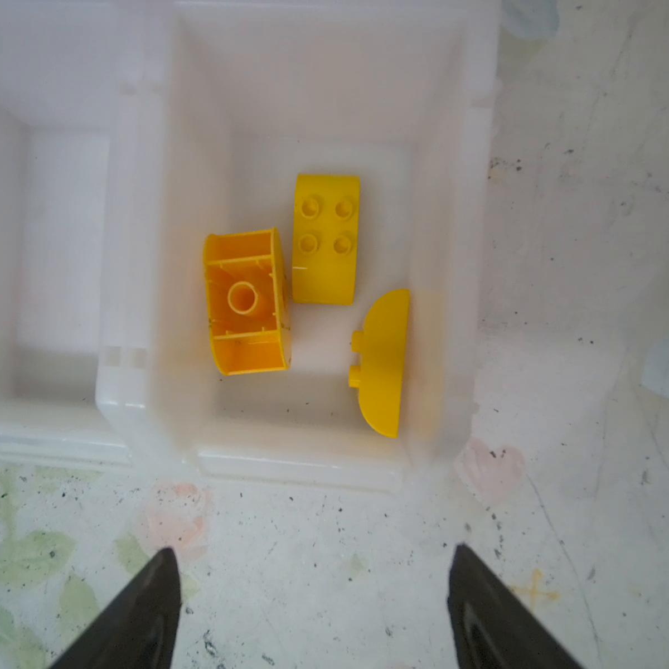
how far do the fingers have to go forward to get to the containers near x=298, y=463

68 mm.

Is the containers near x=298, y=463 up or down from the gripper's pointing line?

Down.

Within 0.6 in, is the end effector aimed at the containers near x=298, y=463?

No.

